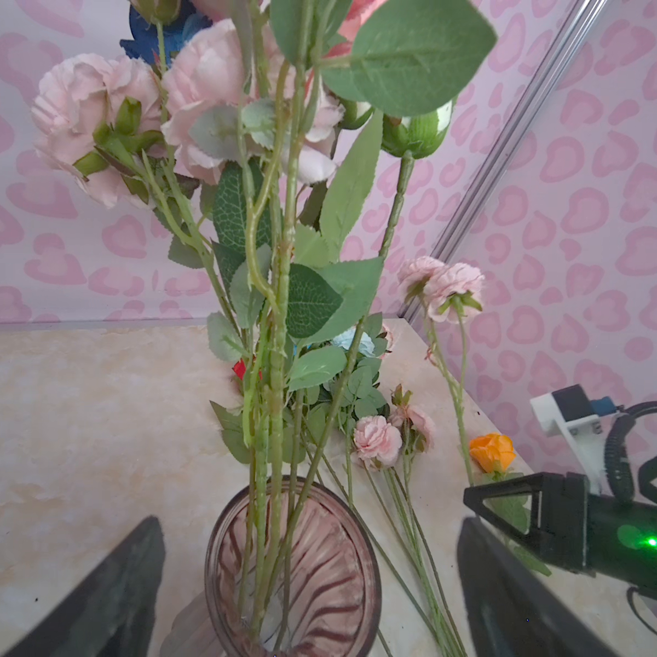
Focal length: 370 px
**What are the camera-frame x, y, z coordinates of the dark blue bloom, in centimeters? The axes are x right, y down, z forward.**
(-9.5, -15.1, 21.0)

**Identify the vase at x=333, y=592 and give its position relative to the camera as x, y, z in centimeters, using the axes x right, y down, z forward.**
(1.6, 14.5, 21.5)

